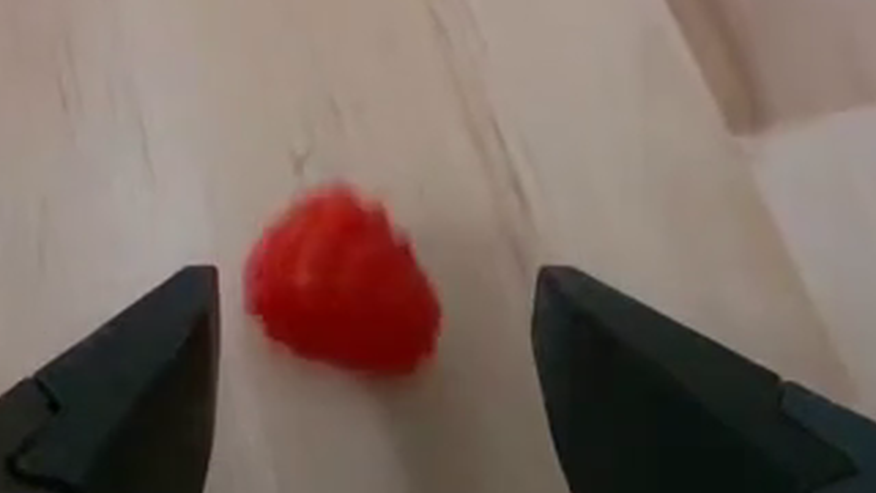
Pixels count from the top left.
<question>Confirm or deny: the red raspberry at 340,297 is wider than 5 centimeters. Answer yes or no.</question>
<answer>no</answer>
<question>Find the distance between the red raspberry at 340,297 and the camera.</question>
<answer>about 11.9 centimeters</answer>
